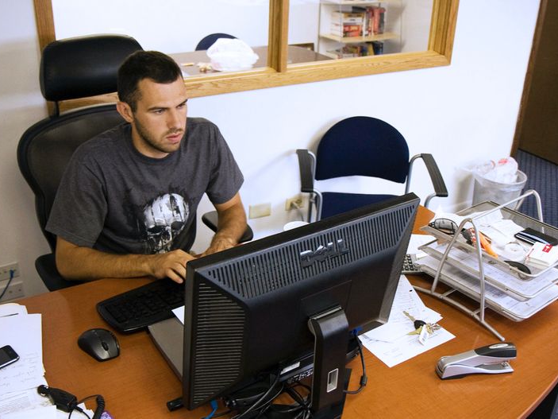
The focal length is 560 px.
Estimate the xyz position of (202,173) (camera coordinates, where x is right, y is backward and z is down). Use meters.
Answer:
(-0.26, -1.87, -0.12)

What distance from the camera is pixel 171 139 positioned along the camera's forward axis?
5.50 feet

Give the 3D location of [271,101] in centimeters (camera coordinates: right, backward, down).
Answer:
(-3, -258, -50)

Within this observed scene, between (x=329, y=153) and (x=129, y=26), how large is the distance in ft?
6.18

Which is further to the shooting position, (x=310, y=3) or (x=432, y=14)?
(x=310, y=3)

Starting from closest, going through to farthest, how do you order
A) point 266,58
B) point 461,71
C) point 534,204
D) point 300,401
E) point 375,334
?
point 300,401, point 375,334, point 266,58, point 461,71, point 534,204

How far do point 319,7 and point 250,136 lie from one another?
1.53 m

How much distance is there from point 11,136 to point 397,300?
1.50m

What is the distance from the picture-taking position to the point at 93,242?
1.66 meters

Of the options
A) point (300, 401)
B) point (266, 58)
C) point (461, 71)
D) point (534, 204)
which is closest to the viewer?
point (300, 401)

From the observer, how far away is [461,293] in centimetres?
155

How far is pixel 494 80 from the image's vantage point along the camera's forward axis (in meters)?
3.35

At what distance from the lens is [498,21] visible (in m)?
3.16

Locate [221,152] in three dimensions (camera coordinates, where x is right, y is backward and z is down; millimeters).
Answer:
(-195, -1909, -194)

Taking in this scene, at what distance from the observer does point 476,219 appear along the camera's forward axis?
5.06 ft

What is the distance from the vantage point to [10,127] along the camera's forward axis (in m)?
2.04

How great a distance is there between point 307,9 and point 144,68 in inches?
87.8

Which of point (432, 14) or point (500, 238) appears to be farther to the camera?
point (432, 14)

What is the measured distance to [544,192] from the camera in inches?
154

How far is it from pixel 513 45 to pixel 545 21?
108 centimetres

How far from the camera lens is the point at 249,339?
3.19 feet

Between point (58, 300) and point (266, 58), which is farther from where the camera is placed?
point (266, 58)

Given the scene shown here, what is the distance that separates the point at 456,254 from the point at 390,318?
272mm
